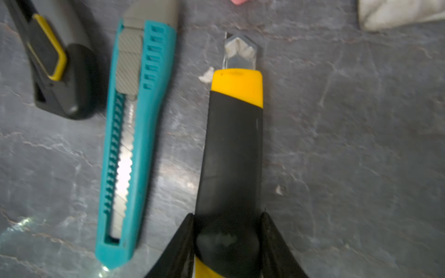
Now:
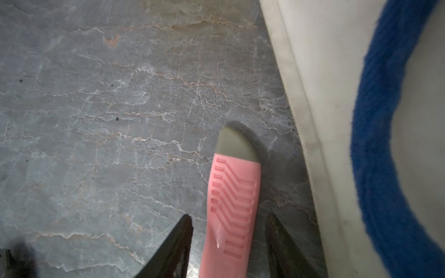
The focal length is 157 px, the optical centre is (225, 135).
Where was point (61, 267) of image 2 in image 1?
out of view
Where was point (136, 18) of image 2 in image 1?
out of view
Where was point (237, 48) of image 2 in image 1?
out of view
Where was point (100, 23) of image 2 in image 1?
out of view
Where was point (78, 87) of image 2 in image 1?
out of view
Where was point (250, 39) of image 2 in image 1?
out of view
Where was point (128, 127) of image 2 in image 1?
out of view
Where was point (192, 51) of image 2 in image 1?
out of view
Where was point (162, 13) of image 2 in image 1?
out of view
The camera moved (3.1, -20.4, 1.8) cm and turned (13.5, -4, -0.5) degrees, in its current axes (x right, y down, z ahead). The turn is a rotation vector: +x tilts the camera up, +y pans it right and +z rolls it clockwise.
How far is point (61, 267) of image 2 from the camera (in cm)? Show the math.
Same point in image 1: out of view, so can't triangulate
Depth ≈ 12.4 cm
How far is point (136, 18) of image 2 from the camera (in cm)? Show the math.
Same point in image 1: out of view, so can't triangulate
Depth ≈ 16.9 cm
